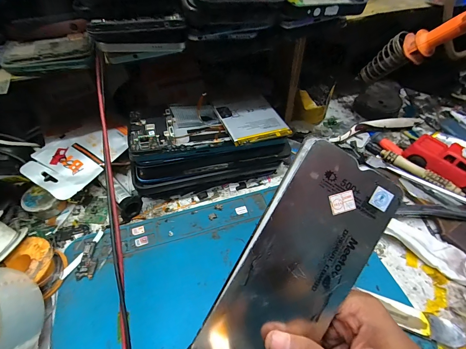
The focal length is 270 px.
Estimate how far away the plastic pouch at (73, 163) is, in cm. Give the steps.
Edge pixels: (47, 191), (123, 126)
Physical size ≈ 11.4 cm
Size in pixels = sqrt((123 - 47)^2 + (191 - 126)^2) = 100 px
Distance = focal length * physical size / size in pixels = 270 * 11.4 / 100 = 30.8 cm
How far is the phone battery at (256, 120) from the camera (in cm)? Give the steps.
Edge pixels: (212, 104), (291, 132)
Physical size ≈ 9.0 cm
Size in pixels = sqrt((291 - 212)^2 + (132 - 104)^2) = 84 px
Distance = focal length * physical size / size in pixels = 270 * 9.0 / 84 = 28.9 cm
